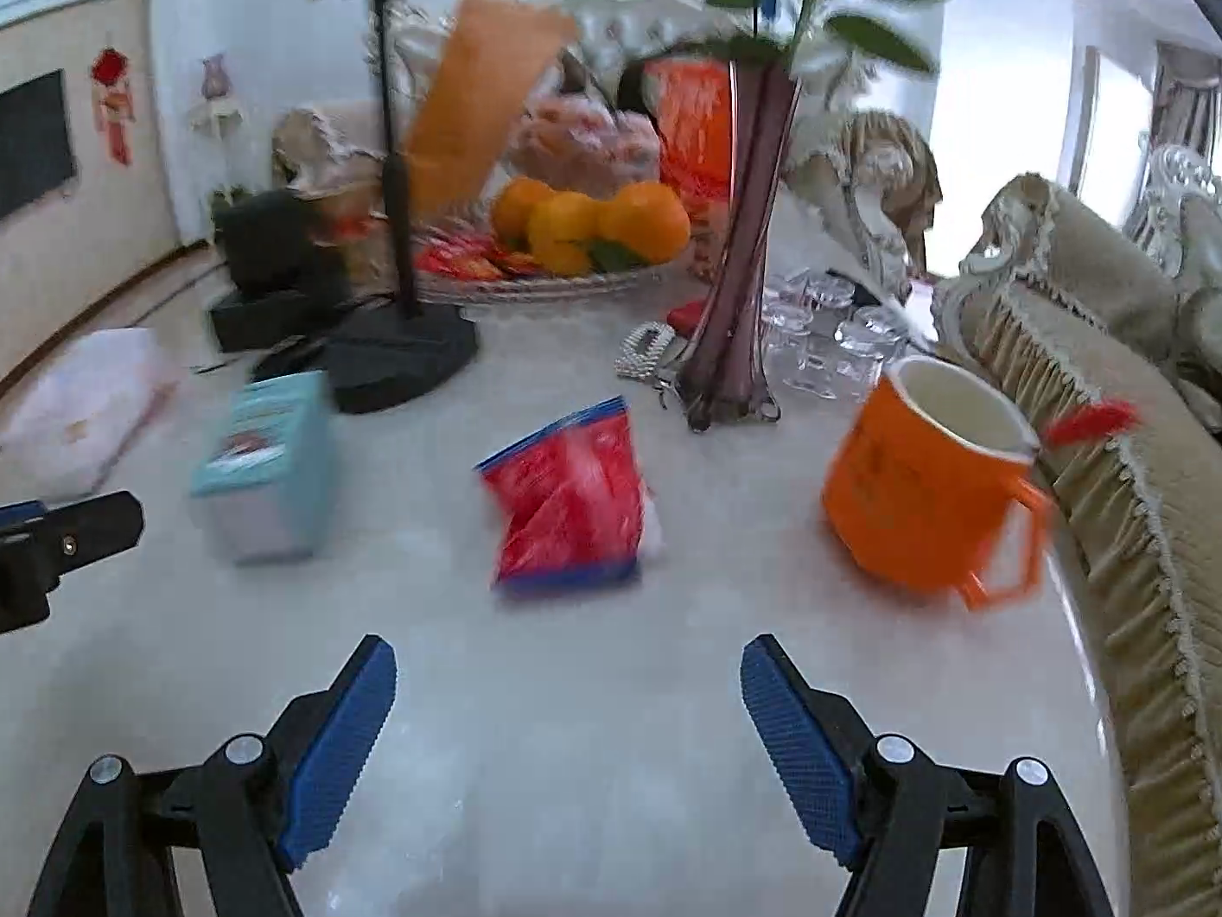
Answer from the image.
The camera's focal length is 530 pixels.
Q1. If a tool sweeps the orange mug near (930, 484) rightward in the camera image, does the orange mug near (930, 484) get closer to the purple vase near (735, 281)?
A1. no

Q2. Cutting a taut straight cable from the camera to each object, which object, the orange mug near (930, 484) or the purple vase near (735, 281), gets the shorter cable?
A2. the orange mug

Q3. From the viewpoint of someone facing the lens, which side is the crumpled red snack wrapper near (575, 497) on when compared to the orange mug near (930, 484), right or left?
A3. right

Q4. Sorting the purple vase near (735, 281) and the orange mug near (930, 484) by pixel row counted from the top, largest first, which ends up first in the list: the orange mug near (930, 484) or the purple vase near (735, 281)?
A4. the orange mug

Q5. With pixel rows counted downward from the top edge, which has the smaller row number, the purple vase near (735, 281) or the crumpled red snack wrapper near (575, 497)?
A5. the purple vase

